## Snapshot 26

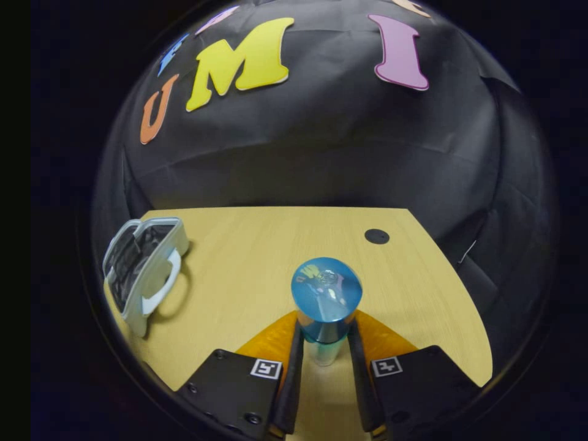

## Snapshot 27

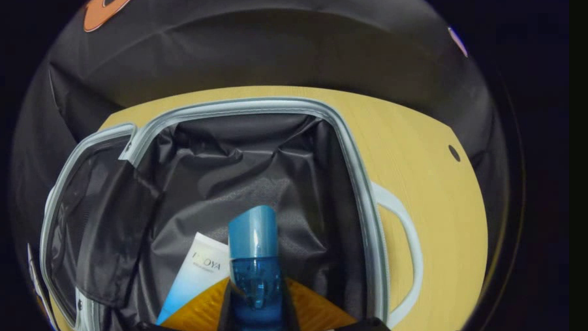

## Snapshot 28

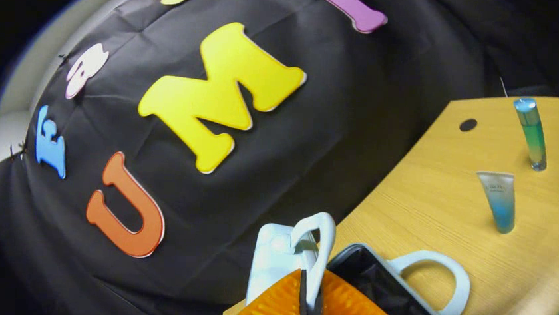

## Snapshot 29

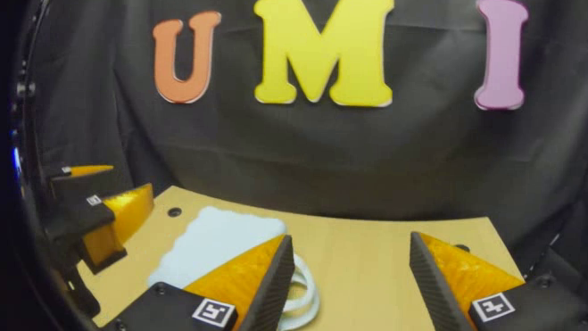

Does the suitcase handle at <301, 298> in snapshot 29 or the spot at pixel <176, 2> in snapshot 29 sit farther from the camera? The spot at pixel <176, 2> in snapshot 29
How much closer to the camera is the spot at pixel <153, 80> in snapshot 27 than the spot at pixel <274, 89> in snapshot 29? 0.314 meters
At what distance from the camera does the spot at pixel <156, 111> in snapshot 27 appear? 0.395 meters
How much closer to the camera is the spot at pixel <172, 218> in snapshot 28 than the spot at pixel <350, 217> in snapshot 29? 0.347 meters
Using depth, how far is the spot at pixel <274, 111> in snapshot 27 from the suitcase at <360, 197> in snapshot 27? 0.145 meters
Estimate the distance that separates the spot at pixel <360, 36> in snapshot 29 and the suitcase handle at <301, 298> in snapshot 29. 0.694 meters
